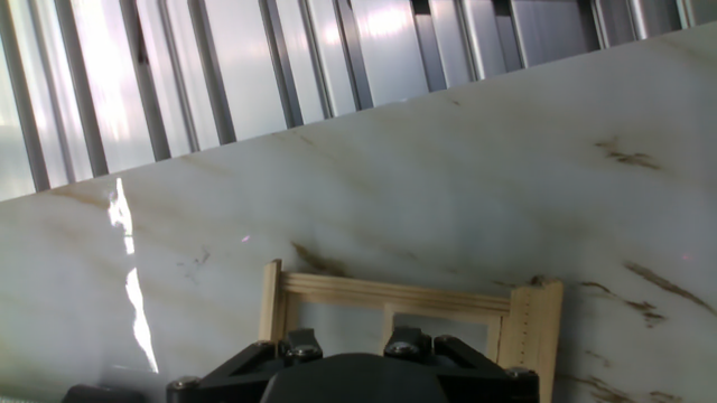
> Estimate how far point (601, 156) lies from point (37, 232) in the physical scene. (in centimeters) Roughly is fine. Number only.
32
> i need the depth for point (21, 363)
(in centimeters) Roughly is fine. Number only.
31
> For this image, is point (589, 141) less than 10 cm away from the camera?
Nope.
> What's the depth to point (278, 277) (centimeters)? Roughly is fine. Number only.
26
